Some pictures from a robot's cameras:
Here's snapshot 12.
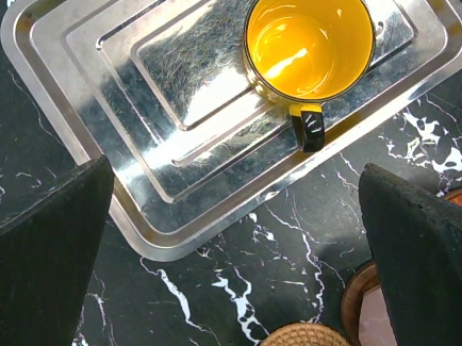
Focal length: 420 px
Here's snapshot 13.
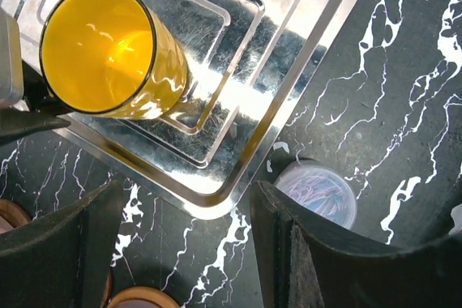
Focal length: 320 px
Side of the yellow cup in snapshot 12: right.
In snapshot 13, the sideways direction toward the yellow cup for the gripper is left.
